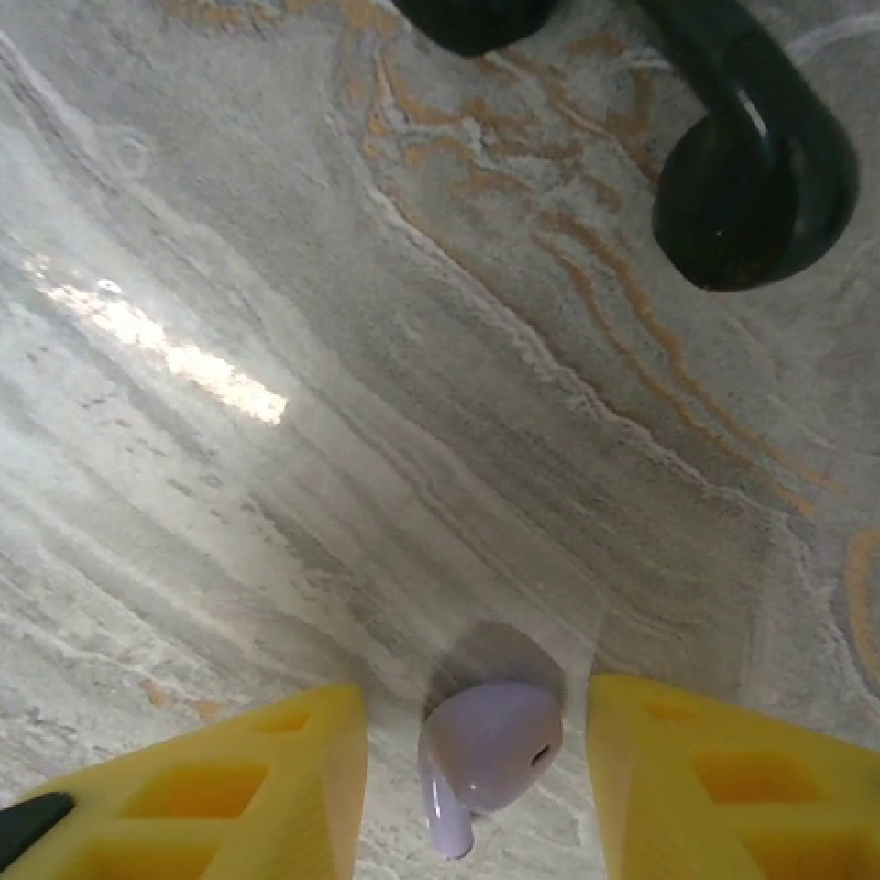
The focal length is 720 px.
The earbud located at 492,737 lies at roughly 3 in from the camera.
